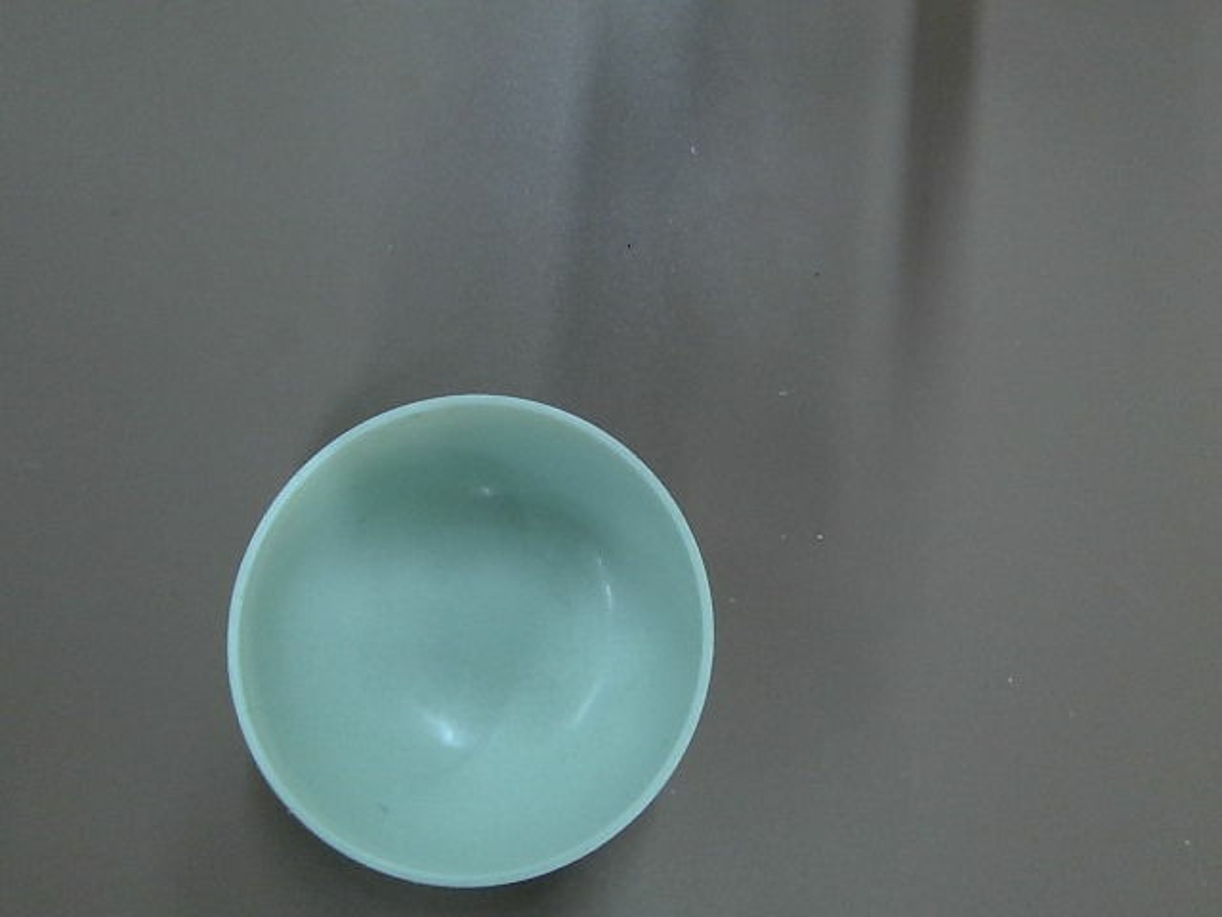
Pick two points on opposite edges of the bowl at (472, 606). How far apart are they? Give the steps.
Actual size ≈ 13.4 cm
Edge pixels: (228, 640), (711, 640)
Size in pixels = 711 − 228 = 483 px
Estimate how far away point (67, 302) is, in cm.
30.9
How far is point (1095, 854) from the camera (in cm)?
30.4
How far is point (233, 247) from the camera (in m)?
0.315
